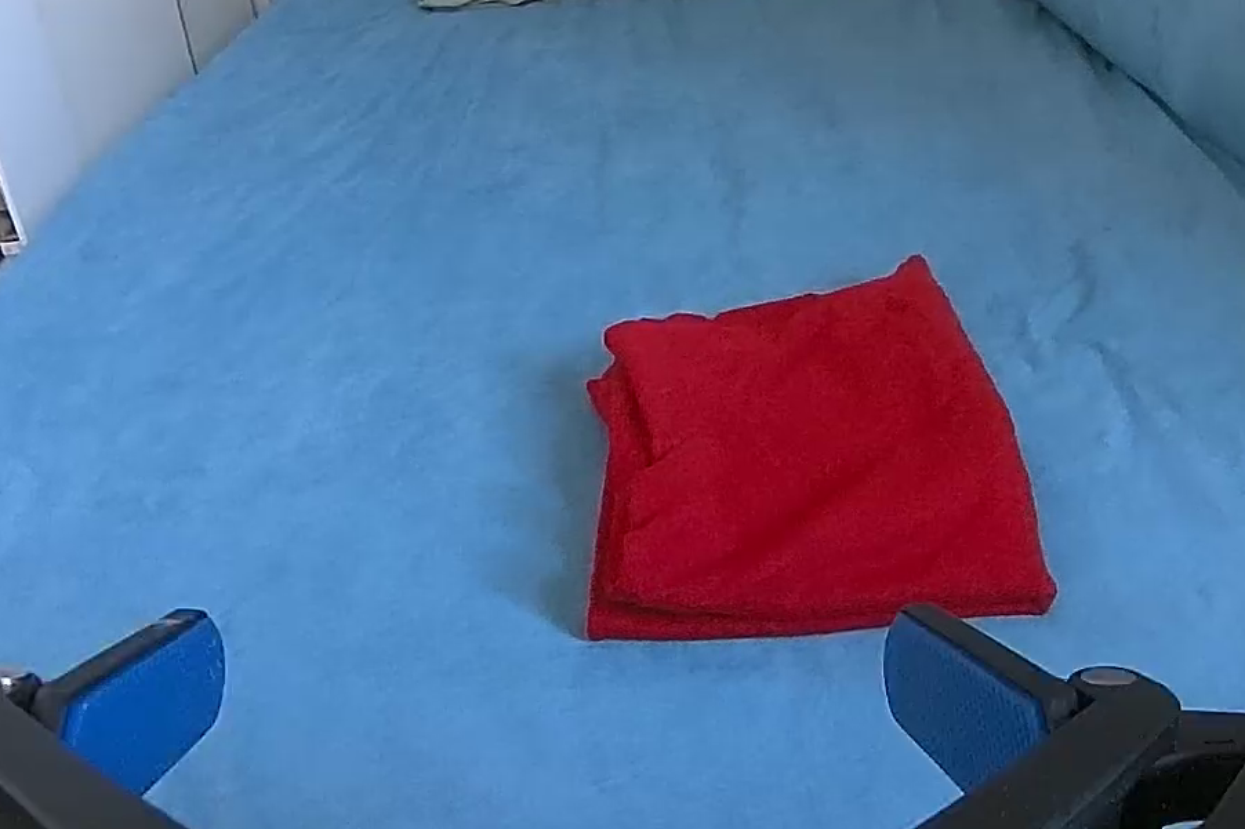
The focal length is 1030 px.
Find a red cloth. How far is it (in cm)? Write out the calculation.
Pixel: (813, 462)
Edge pixels: (608, 467), (1014, 431)
Apparent size = √((1014 - 608)² + (467 - 431)²) = 408 px
True size ≈ 21.4 cm
Distance from the camera = focal length · true size / apparent size = 1030 · 21.4 / 408 = 54.0 cm
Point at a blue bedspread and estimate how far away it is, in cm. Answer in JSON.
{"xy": [276, 381], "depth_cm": 67.3}
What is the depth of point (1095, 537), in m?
0.461
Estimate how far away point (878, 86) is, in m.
1.004
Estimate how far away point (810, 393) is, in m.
0.557
